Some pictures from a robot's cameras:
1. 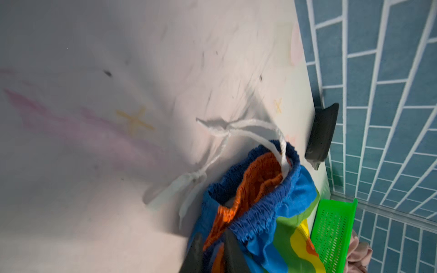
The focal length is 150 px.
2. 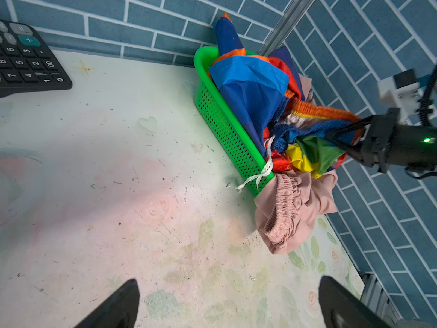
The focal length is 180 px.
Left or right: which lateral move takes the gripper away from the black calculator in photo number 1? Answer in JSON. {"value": "left"}
